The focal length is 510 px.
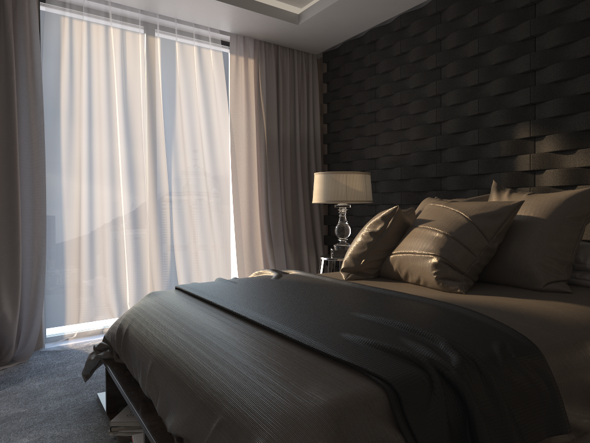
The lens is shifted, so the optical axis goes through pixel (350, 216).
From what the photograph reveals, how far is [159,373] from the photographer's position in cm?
170

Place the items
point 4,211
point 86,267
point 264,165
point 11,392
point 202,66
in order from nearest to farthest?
point 11,392
point 4,211
point 86,267
point 202,66
point 264,165

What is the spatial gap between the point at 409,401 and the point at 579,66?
7.60ft

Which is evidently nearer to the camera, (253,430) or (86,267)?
(253,430)

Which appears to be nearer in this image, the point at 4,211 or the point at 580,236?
the point at 580,236

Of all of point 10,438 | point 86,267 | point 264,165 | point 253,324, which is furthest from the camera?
point 264,165

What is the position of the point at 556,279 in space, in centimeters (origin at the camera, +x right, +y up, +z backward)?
(88, -27, -217)

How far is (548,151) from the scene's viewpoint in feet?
9.66

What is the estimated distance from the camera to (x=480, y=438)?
1207mm

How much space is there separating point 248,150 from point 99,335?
1.93 metres

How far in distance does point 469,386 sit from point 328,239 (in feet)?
12.2

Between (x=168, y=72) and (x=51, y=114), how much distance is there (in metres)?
0.95

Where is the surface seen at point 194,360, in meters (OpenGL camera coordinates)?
(-0.48, -0.45, -1.57)

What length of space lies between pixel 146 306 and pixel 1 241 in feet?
5.12

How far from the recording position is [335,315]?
5.49 feet

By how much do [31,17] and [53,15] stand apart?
0.15 meters

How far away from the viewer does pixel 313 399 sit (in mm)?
1153

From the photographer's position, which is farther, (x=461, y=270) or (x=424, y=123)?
(x=424, y=123)

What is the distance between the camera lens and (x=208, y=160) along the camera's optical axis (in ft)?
14.3

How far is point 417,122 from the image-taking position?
390 cm

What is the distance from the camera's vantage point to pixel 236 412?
4.08 ft

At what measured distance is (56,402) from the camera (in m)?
2.58

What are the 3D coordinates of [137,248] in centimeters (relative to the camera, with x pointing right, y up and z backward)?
(-165, -25, -392)
